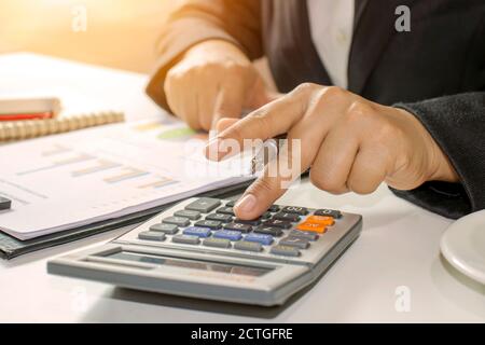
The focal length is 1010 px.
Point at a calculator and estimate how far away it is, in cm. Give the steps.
Location: (220, 251)
Edge pixels: (47, 266), (358, 234)
Apparent span = sqrt((358 - 47)^2 + (266 - 234)^2) = 313 px
True span ≈ 17.8 cm
Depth = focal length * true span / apparent span = 1010 * 17.8 / 313 = 57.4 cm
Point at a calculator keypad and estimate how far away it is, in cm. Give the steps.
Location: (244, 232)
Edge pixels: (140, 232), (330, 228)
Apparent span = sqrt((330 - 140)^2 + (232 - 228)^2) = 190 px
True span ≈ 11.4 cm
Depth = focal length * true span / apparent span = 1010 * 11.4 / 190 = 60.6 cm
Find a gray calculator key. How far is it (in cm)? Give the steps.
Location: (204, 205)
Edge pixels: (185, 207), (220, 202)
Apparent span = sqrt((220 - 185)^2 + (207 - 202)^2) = 35 px
True span ≈ 2.2 cm
Depth = focal length * true span / apparent span = 1010 * 2.2 / 35 = 63.5 cm
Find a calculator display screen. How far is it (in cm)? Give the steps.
Location: (192, 264)
Edge pixels: (108, 256), (269, 271)
Apparent span = sqrt((269 - 108)^2 + (271 - 256)^2) = 162 px
True span ≈ 9.0 cm
Depth = focal length * true span / apparent span = 1010 * 9.0 / 162 = 56.1 cm
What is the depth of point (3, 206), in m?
0.659
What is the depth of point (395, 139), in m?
0.656
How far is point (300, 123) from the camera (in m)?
0.655
